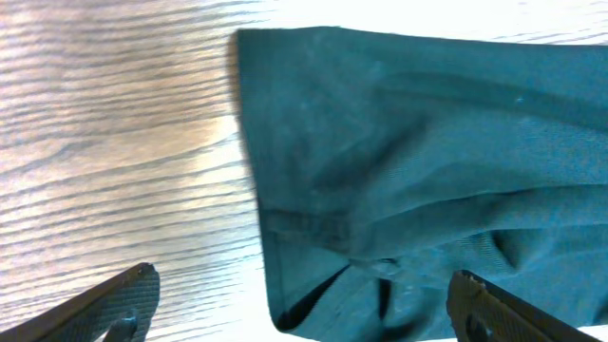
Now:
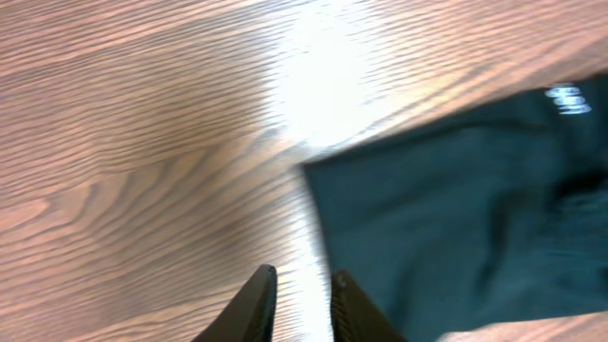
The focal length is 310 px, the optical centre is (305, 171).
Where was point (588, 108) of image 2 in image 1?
out of view
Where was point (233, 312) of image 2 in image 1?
on the gripper
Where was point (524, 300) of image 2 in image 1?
out of view
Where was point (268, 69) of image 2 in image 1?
out of view
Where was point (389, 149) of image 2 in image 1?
out of view
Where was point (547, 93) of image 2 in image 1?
out of view
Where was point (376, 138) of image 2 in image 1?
out of view
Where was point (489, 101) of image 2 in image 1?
out of view
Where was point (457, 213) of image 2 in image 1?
out of view
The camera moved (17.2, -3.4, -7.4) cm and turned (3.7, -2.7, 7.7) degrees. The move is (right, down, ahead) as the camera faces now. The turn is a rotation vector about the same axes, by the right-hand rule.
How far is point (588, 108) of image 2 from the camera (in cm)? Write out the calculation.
Same point in image 1: out of view, so can't triangulate
Depth by eye ≈ 27.7 cm
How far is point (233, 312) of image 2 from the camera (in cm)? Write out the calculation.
Same point in image 1: it moves with the camera, so can't triangulate
Depth by eye ≈ 6.5 cm
